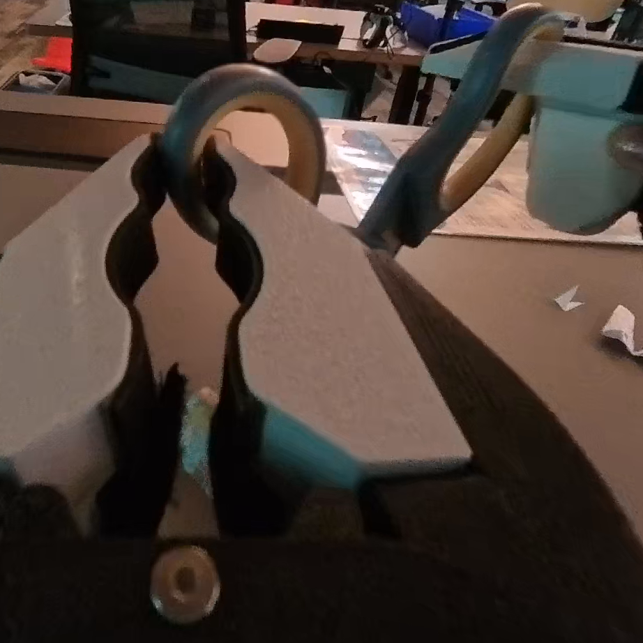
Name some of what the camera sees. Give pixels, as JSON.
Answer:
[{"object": "scissors", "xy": [253, 147]}]

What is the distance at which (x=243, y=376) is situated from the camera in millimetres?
77

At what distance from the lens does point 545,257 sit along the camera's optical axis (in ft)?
1.491

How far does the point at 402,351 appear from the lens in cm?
8.5

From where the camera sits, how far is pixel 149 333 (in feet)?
0.973

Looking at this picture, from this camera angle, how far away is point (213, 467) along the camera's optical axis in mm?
245

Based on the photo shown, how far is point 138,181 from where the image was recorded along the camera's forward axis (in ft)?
0.347

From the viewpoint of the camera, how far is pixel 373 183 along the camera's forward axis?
0.504 m

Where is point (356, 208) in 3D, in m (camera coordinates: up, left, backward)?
(0.092, -0.026, -0.457)

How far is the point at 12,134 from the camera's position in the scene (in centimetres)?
44.5
